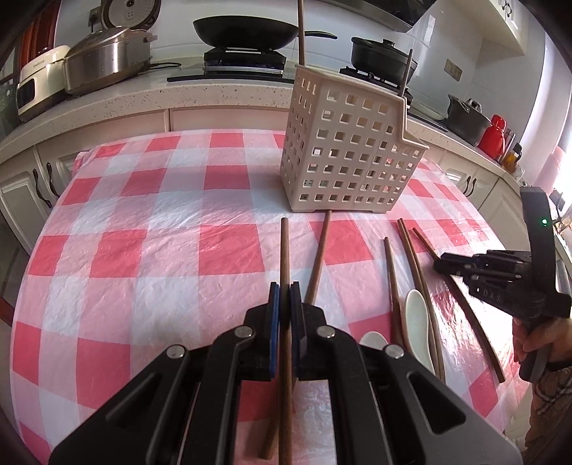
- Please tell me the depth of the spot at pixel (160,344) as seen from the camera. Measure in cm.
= 12.6
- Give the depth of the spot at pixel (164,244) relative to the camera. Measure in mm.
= 184
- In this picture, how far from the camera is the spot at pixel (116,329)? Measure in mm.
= 122
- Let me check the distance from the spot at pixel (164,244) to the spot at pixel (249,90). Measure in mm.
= 289
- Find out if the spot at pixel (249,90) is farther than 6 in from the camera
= yes
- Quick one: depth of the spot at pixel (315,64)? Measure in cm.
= 75.5
